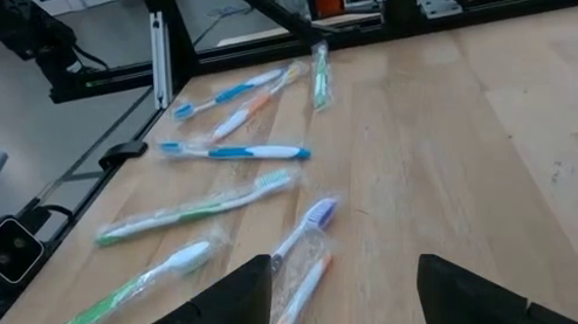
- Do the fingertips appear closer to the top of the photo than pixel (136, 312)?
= yes
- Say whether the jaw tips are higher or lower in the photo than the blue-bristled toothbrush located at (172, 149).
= lower
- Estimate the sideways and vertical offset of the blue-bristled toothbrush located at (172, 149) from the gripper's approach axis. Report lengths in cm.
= 17 left, 4 down
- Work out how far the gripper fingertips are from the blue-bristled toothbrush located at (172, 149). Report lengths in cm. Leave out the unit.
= 38
